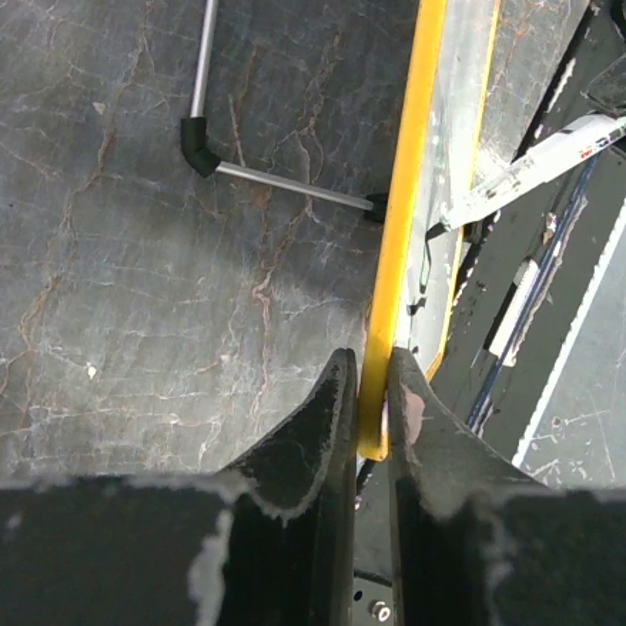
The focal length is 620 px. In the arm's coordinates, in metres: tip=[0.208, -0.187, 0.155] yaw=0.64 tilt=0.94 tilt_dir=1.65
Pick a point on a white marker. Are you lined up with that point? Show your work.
White marker: pixel (591, 134)
Going straight down, the gripper lands at: (172, 293)
Gap right in the image ≈ 0.053 m
Gap up in the image ≈ 0.055 m
Image right, in the arm's axes = (cos(yaw), sin(yaw)) = (cos(0.64), sin(0.64)) = (0.802, 0.597)
Image up, in the arm's axes = (-sin(yaw), cos(yaw)) = (-0.597, 0.802)
Move = gap right × image right + gap up × image up = 0.053 × (0.802, 0.597) + 0.055 × (-0.597, 0.802) = (0.010, 0.076) m
Goal = tip + move = (0.208, -0.187) + (0.010, 0.076) = (0.218, -0.111) m
Length of the move = √(0.010² + 0.076²) = 0.077 m
Lined up (within 0.02 m)? 0.077 ≥ 0.02, so no
